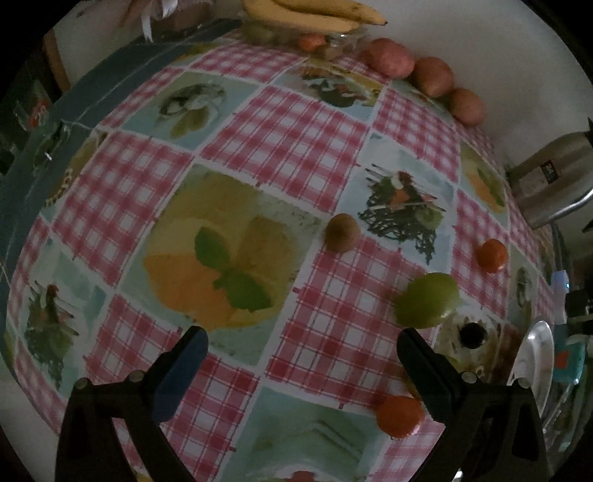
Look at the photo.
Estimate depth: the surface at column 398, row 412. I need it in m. approximately 0.116 m
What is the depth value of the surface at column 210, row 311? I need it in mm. approximately 137 mm
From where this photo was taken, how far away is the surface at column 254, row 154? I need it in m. approximately 0.171 m
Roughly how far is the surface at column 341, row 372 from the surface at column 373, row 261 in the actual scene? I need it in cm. approximately 8.6 cm
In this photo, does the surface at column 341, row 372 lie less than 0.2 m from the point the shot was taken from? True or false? true
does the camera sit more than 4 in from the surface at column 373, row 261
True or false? true
